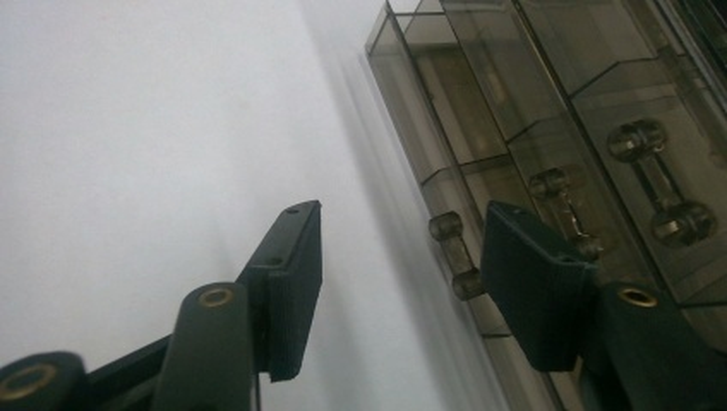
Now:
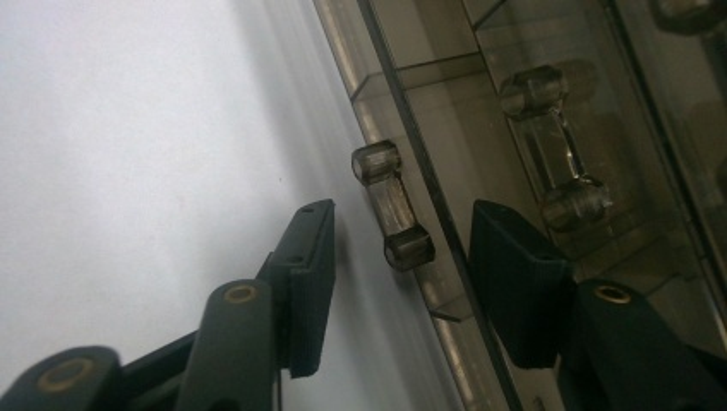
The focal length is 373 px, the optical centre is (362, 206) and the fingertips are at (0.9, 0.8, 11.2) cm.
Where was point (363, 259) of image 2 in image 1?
[429, 295]
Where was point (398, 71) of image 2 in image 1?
[461, 166]
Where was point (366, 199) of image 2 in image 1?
[438, 252]
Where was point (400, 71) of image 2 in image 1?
[461, 166]
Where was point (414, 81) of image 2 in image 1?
[469, 171]
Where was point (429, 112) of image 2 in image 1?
[480, 192]
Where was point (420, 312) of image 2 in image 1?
[473, 335]
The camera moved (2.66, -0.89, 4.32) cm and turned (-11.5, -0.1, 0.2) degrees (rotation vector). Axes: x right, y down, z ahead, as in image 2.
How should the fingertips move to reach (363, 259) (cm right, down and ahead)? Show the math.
In image 1: (429, 295)
Lens distortion: small
With the camera's turn undone = (429, 295) rotated by (11.5, 0.1, -0.2) degrees = (428, 218)
Shift in x = 428 − 363 = 65 px
Pixels from centre = 428 − 362 = 66 px
Depth = (focal length × move right − pixels from centre × move ahead) ÷ shift = (373 × 2.66 − 66 × 4.32) ÷ 65 = (992.18 − 285.12) ÷ 65 = 707.06 ÷ 65 = 10.9 cm
Right of the camera = (x − centre x) × depth ÷ focal length = (363 − 362) × 10.9 ÷ 373 = 0.0 cm
Down from the camera = (y − centre y) × depth ÷ focal length = (259 − 206) × 10.9 ÷ 373 = 1.5 cm
Offset = (right, down, depth) − fingertips = (0.0, 1.5, 10.9) − (0.9, 0.8, 11.2) = (-0.9, 0.7, -0.3) cm
Is that point where the fingertips would close? yes
